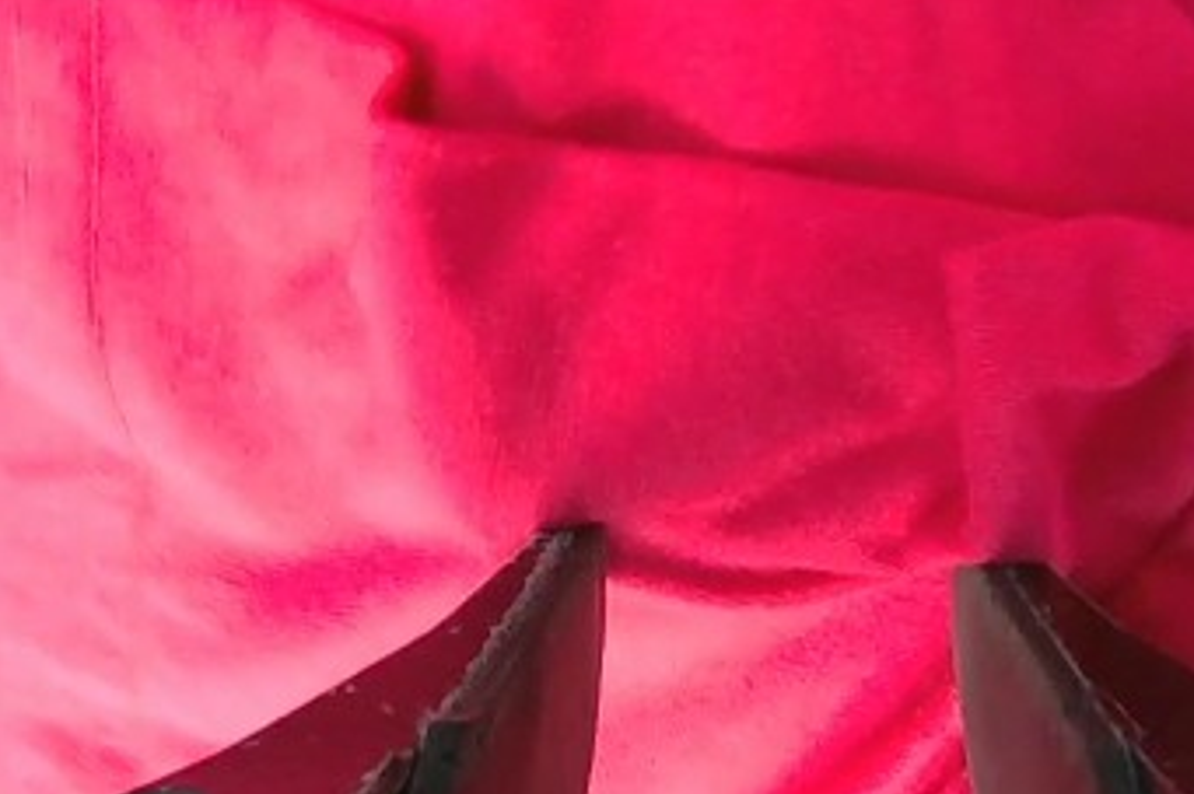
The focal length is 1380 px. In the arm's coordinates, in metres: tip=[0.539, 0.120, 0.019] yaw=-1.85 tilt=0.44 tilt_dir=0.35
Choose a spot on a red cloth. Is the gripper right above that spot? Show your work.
Red cloth: pixel (842, 54)
Where the gripper would land: (775, 546)
Error right in the image ~ 0.006 m
Error up in the image ~ 0.054 m
Image right, in the arm's axes = (cos(yaw), sin(yaw)) = (cos(-1.85), sin(-1.85)) = (-0.276, -0.961)
Image up, in the arm's axes = (-sin(yaw), cos(yaw)) = (0.961, -0.276)
Move = error right * image right + error up * image up = 0.006 * (-0.276, -0.961) + 0.054 * (0.961, -0.276) = (0.050, -0.021) m
Target = tip + move = (0.539, 0.120) + (0.050, -0.021) = (0.589, 0.099) m
Length of the move = sqrt(0.050**2 + (-0.021)**2) = 0.054 m
Lined up (within 0.02 m)? 0.054 >= 0.02, so no
